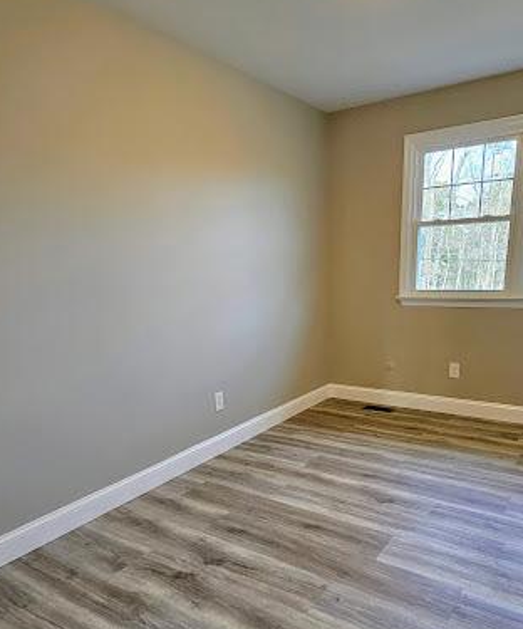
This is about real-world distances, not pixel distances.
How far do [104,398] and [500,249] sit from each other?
302 cm

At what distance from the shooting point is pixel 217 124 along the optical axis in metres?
3.23

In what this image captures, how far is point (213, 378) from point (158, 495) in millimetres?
886

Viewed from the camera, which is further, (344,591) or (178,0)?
(178,0)

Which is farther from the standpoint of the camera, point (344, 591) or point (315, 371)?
point (315, 371)

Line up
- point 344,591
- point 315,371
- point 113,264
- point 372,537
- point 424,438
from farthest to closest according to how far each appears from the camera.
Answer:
1. point 315,371
2. point 424,438
3. point 113,264
4. point 372,537
5. point 344,591

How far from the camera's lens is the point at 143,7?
2.66m

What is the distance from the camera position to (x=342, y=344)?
4398mm

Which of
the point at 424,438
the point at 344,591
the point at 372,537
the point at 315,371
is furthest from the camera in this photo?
the point at 315,371

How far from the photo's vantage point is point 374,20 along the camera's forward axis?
9.03ft

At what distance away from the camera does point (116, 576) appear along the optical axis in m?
1.90

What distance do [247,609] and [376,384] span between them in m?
2.85

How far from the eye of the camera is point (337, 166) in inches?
170

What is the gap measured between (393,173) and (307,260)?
979 millimetres

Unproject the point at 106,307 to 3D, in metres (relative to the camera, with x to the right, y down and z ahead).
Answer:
(-0.80, -0.01, 2.56)

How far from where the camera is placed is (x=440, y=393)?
385 cm

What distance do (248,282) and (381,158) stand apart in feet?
5.28

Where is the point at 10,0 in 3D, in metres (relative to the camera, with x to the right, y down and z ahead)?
(-1.01, -1.24, 2.27)

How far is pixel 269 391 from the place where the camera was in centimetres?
372

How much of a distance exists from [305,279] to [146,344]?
1771 mm

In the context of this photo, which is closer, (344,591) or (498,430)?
(344,591)

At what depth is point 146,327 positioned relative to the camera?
276 cm

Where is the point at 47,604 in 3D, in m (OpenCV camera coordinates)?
(-0.86, 1.17, 1.75)
